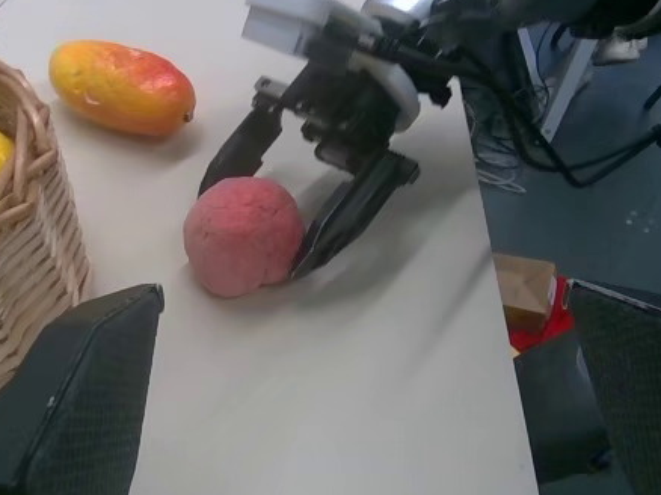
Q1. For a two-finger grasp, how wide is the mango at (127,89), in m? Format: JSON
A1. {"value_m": 0.052}

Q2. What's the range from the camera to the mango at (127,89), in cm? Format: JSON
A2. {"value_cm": 36.0}

